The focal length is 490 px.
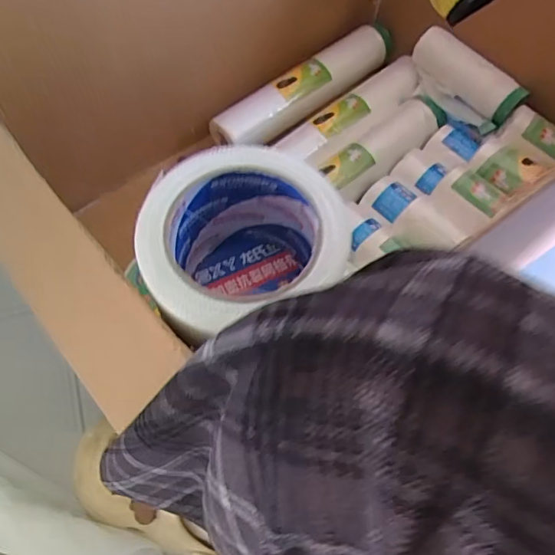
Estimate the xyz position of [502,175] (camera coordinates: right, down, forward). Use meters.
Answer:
(0.263, -0.119, 0.568)

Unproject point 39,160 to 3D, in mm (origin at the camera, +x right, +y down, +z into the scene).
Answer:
(-300, -147, 612)

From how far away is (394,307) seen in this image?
12.6 cm

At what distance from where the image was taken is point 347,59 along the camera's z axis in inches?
28.81

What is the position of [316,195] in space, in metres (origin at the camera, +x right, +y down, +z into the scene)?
(0.023, -0.048, 0.284)

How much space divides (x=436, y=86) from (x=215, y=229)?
48.9cm

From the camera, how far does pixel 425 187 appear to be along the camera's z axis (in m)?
0.63

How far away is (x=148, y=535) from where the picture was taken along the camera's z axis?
0.47m

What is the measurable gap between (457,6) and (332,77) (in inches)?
17.90

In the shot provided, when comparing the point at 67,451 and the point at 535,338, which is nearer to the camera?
the point at 535,338

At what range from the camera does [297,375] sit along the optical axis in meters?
0.13

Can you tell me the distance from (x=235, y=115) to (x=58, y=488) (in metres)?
0.51

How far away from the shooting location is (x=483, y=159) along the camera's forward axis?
571 millimetres

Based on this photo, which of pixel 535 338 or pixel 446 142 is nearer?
pixel 535 338

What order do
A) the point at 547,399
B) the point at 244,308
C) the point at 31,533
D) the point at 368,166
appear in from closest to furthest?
the point at 547,399
the point at 244,308
the point at 31,533
the point at 368,166

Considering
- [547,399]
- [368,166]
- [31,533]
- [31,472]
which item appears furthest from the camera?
[368,166]

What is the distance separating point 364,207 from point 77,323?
1.214 ft

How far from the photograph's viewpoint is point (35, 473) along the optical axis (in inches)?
21.02

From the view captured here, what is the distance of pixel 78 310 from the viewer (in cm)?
44.7

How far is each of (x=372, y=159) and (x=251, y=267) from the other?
0.36m

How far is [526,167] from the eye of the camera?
0.56 meters

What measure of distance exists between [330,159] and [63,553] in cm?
51.6

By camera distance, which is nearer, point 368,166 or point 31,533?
point 31,533
